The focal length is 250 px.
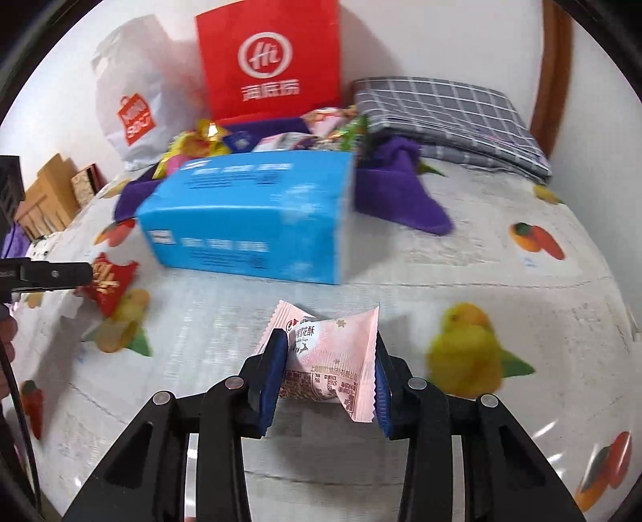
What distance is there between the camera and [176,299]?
0.511ft

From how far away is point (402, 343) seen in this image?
13.1 cm

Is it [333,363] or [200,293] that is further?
[200,293]

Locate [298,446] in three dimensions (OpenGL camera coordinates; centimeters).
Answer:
(-1.3, -8.1, -9.5)

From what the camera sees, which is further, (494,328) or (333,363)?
(494,328)

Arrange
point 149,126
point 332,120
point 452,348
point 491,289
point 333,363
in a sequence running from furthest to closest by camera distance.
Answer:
point 149,126, point 332,120, point 491,289, point 452,348, point 333,363

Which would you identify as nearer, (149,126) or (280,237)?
(280,237)

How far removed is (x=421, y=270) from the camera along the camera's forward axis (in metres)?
0.166

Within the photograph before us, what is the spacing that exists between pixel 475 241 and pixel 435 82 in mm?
384

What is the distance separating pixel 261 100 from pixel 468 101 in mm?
374

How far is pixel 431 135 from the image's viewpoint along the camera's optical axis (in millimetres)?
262

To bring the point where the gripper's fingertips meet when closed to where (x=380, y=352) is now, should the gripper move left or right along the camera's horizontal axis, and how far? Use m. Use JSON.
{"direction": "right", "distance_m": 0.020}

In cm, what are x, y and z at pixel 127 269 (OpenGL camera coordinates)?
(-17.8, 0.3, -16.9)

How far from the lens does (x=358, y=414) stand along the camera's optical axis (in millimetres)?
82

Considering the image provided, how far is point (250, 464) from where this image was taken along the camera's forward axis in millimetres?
88

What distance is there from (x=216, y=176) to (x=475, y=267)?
0.661ft

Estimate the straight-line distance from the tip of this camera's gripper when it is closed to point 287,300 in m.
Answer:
0.041

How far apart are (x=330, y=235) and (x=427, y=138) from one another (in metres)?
0.244

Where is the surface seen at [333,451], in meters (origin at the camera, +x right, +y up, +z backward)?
(0.003, -0.082, -0.093)

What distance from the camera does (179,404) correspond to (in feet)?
0.211

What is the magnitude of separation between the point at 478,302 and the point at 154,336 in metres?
0.221

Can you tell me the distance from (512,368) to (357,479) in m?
0.110

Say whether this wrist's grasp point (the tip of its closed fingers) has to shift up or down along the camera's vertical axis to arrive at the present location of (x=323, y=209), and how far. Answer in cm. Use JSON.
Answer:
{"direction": "up", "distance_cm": 6.9}

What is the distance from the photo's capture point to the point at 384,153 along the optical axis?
0.258 m

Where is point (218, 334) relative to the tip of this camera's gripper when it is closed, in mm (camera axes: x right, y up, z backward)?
(-67, 0, -9)

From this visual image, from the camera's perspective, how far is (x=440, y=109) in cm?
31.7

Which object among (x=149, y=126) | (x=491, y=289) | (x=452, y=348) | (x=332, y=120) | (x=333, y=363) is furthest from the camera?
(x=149, y=126)
